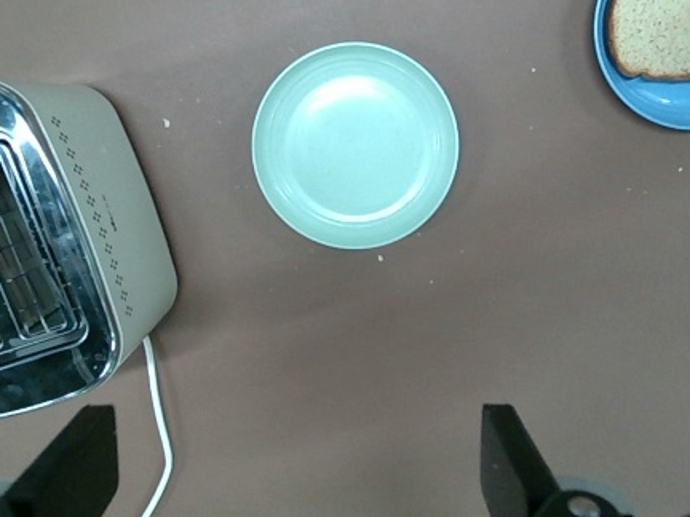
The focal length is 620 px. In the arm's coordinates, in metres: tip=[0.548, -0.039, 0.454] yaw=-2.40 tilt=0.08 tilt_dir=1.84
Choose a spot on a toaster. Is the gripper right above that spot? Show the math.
Toaster: pixel (32, 165)
Spot straight below the gripper: (346, 174)
Offset right in the image ~ -0.220 m
Offset up in the image ~ 0.035 m
Image right, in the arm's axes = (cos(yaw), sin(yaw)) = (cos(-2.40), sin(-2.40)) = (-0.737, -0.675)
Image up, in the arm's axes = (-sin(yaw), cos(yaw)) = (0.675, -0.737)
Move = offset right * image right + offset up * image up = -0.220 * (-0.737, -0.675) + 0.035 * (0.675, -0.737) = (0.186, 0.123) m
Goal = tip + move = (0.548, -0.039) + (0.186, 0.123) = (0.734, 0.084) m
Distance to move = sqrt(0.186**2 + 0.123**2) = 0.223 m
Lined up (within 0.02 m)? 0.223 >= 0.02, so no
